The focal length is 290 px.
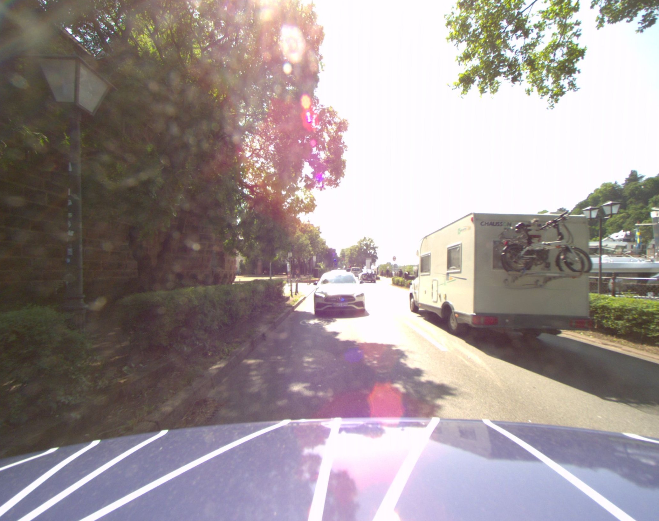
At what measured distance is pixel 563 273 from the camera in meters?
3.94

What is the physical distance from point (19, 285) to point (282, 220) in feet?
25.4

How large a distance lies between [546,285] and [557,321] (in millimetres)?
1019

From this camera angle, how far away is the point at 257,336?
6624 mm

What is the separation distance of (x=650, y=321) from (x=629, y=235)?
2.21m

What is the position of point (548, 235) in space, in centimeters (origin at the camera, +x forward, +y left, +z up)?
(426, -328, 37)

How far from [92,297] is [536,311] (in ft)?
45.1

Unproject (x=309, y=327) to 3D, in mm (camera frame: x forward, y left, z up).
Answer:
(8339, 588, -1966)

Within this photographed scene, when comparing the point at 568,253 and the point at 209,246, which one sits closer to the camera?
the point at 568,253

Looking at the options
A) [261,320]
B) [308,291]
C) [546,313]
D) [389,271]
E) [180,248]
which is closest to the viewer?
[546,313]

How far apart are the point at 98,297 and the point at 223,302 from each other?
8.37 meters

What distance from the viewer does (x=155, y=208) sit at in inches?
195

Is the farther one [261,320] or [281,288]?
[281,288]

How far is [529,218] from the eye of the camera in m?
4.61

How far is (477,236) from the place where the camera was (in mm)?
5212

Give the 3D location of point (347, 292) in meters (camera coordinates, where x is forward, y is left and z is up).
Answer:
(10.33, -0.67, -1.15)

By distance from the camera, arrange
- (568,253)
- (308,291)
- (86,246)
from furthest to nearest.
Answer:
(308,291)
(86,246)
(568,253)

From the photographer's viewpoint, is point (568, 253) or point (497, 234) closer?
point (568, 253)

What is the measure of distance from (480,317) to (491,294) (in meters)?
0.57

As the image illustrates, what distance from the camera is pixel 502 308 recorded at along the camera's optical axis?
4.48 m

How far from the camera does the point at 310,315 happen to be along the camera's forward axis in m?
10.6

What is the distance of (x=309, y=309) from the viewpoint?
12139mm

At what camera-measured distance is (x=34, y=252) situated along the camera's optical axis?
9.04m
